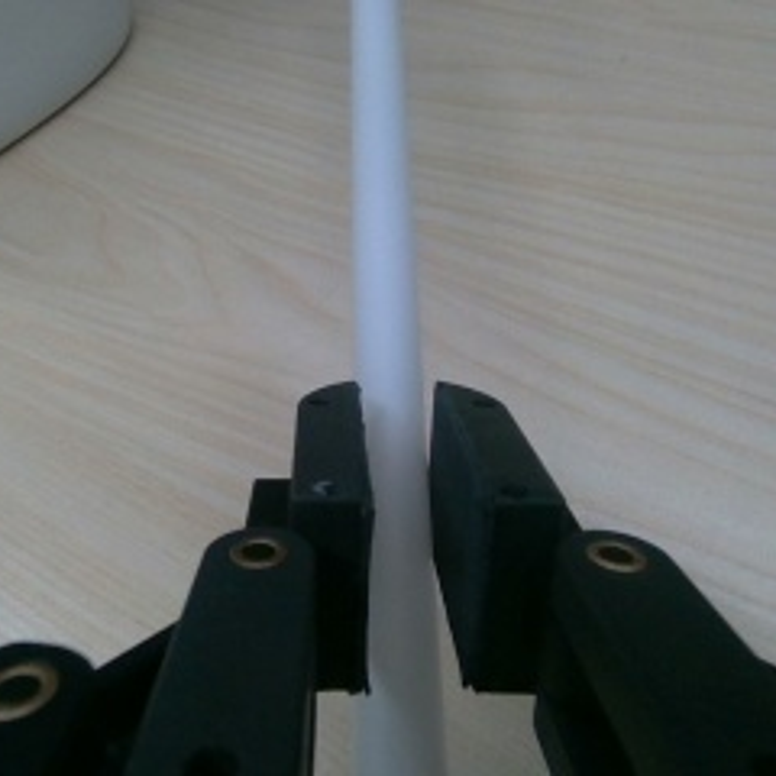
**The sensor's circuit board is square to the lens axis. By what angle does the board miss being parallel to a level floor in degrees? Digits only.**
32

